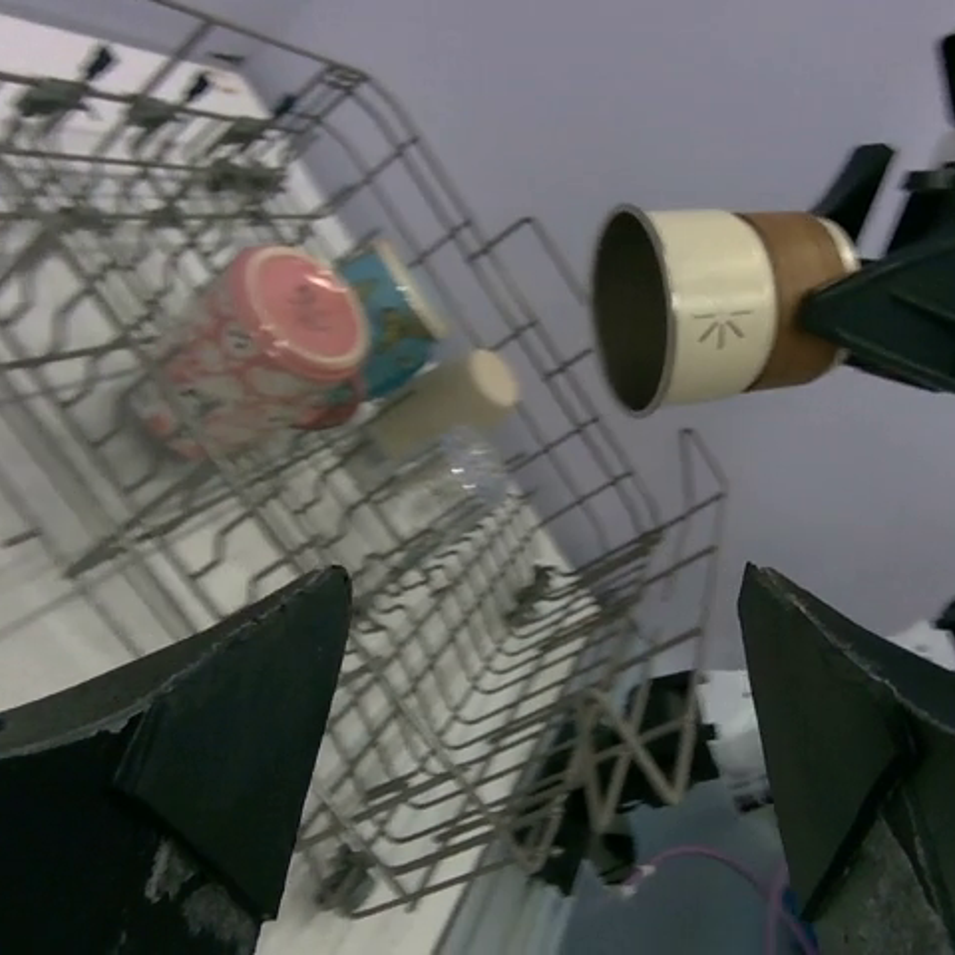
Q1. How far is the cup near column 715, row 305 from the end effector fingertips?
A1. About 15.2 centimeters.

